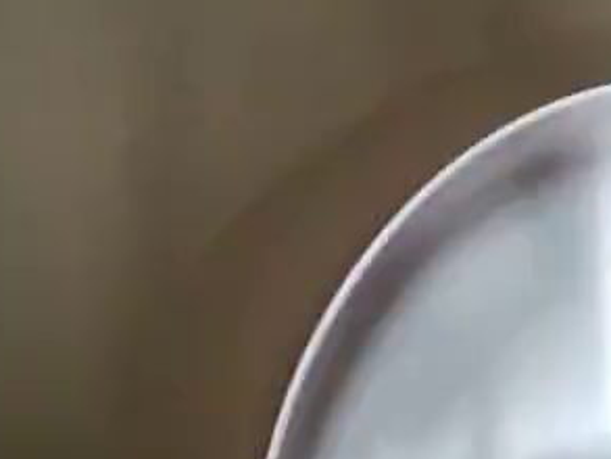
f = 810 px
Quick check: how far is the spot at (265,305) from the pink plate at (472,345)? -> Looks like 1.8 in.
Estimate the camera's range to the pink plate at (472,345). -> 6.8 in or so.
Is the spot at (270,368) more than 3 in from where the picture was taken? (yes/no) -> yes
i need the depth for the spot at (309,74) -> That's 6.3 in.
How far off is the spot at (265,305) from whoever took this picture? -> It's 6.3 in away.
Please report the distance between the lens and the spot at (157,21). -> Estimated at 6.0 in.
